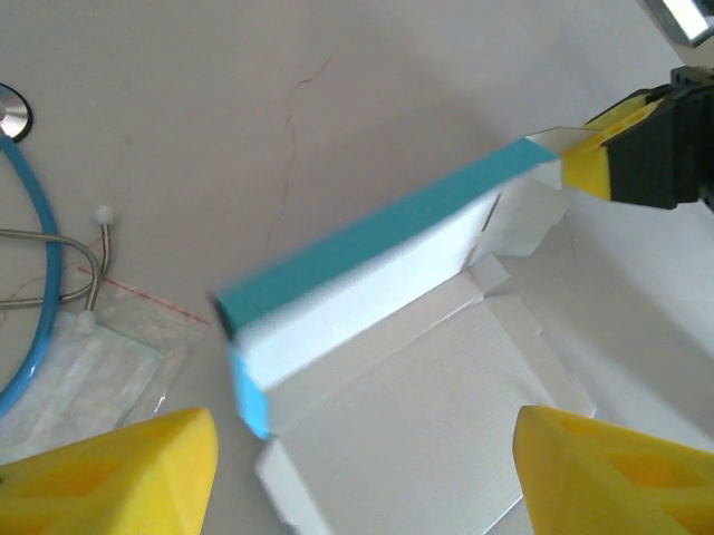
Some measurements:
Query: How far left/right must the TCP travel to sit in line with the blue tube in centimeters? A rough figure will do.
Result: It's 19 cm left.
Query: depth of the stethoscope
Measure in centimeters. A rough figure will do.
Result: 29 cm, roughly.
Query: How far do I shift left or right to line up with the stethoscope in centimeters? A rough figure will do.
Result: 23 cm left, approximately.
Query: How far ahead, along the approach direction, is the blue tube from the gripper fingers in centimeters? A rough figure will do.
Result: Close to 12 cm.
